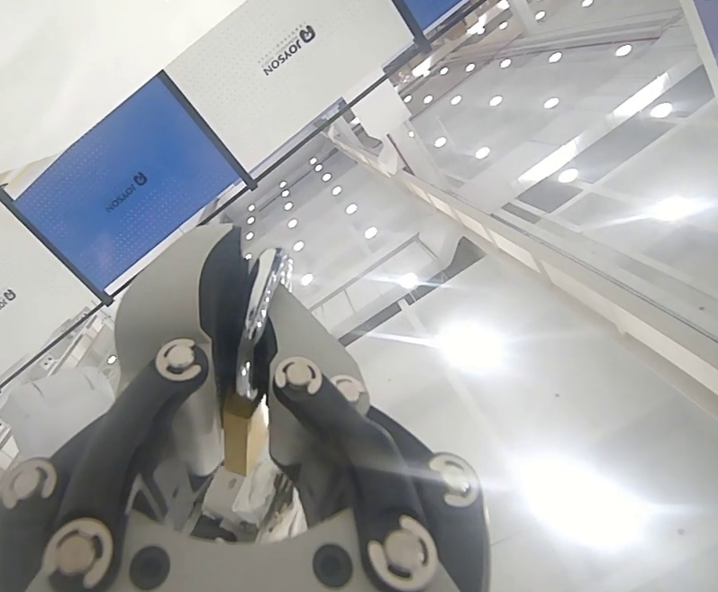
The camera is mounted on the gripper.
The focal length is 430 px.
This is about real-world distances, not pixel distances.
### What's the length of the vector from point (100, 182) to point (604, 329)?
7.10 meters

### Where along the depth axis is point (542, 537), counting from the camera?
6.61 meters

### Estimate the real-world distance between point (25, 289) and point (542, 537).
7.13 meters

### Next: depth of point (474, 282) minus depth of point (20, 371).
5.05 meters

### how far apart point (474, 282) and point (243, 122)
6.27 meters

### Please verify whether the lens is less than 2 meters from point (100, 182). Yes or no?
No

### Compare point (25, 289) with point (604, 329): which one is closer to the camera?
Point (25, 289)

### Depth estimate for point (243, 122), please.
2.80 meters

